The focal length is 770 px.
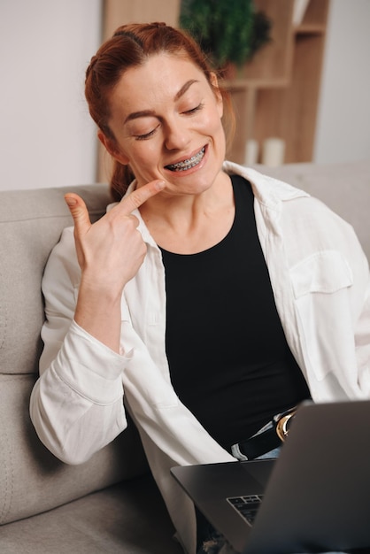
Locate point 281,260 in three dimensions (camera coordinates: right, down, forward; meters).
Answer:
(0.18, -0.03, 1.43)

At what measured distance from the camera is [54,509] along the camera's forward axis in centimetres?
144

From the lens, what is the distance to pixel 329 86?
4.46 metres

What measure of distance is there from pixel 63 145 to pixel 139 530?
193 centimetres

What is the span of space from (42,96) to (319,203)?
166 centimetres

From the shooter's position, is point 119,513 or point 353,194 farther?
point 353,194

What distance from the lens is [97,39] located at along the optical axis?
3.00m

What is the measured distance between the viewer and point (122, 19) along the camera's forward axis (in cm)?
295

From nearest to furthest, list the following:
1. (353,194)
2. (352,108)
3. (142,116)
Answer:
(142,116) < (353,194) < (352,108)

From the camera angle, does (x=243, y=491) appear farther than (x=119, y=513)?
No

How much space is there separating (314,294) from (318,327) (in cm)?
6

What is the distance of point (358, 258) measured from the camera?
1505 mm

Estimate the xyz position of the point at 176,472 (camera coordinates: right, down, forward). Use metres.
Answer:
(-0.01, 0.29, 1.16)

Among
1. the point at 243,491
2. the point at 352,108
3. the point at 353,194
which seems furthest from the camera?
the point at 352,108

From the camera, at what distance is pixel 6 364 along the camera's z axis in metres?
1.40

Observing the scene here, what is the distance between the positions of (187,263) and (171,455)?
0.34 m

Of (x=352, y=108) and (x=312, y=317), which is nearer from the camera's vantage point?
(x=312, y=317)

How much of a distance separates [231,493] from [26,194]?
0.72m

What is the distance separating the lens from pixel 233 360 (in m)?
1.41

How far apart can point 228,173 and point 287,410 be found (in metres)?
0.49

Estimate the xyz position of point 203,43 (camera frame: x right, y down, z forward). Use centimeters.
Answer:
(8, -106, 350)

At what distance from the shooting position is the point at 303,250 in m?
1.47

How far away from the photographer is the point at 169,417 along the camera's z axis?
1.34 m
